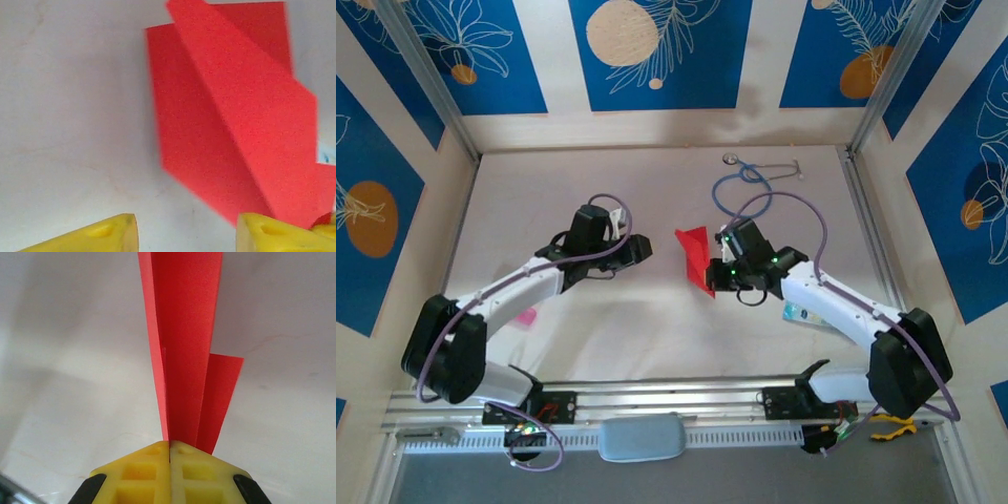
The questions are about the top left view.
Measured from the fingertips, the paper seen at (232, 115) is eleven centimetres away.
